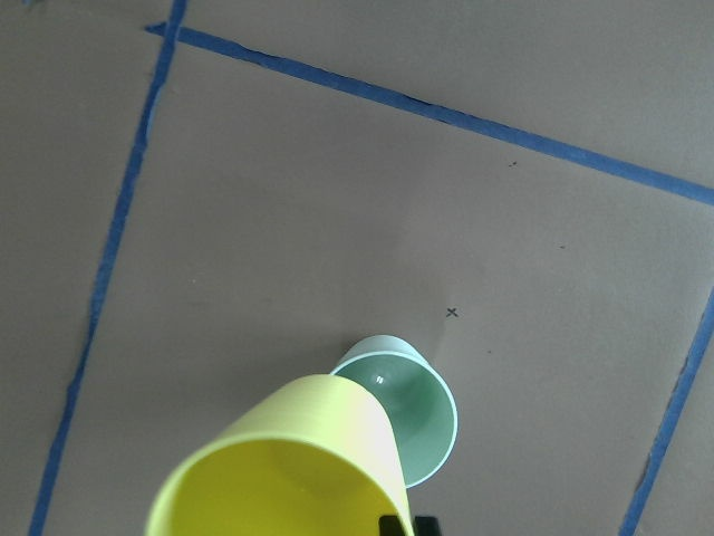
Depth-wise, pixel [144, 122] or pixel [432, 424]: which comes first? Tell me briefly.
That's pixel [432, 424].
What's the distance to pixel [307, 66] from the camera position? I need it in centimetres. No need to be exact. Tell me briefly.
About 34 cm.
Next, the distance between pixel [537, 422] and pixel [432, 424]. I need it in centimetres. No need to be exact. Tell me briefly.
Around 10 cm.
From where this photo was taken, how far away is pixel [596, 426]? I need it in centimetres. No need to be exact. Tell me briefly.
The camera is 35 cm from pixel [596, 426].
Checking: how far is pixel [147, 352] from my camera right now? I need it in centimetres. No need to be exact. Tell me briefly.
I'd say 36 cm.
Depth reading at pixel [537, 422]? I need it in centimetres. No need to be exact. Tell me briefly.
It's roughly 35 cm from the lens.
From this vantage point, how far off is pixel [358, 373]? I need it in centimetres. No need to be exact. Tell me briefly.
It's roughly 35 cm from the lens.
